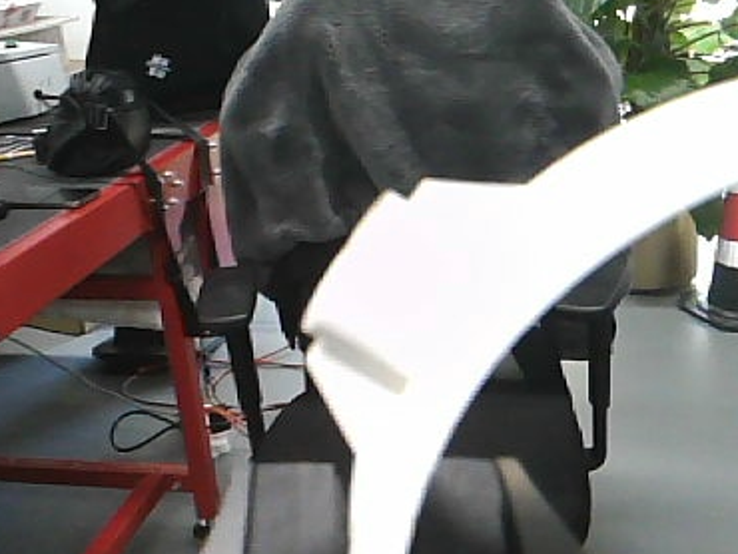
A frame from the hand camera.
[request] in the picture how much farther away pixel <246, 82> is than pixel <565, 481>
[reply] 0.25 m
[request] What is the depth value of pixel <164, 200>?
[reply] 1.72 m
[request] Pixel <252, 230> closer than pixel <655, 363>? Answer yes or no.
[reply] yes
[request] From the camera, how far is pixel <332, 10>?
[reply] 1.53 m
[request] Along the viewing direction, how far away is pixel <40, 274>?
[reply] 1.40 m
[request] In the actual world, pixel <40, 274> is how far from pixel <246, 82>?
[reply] 0.44 m
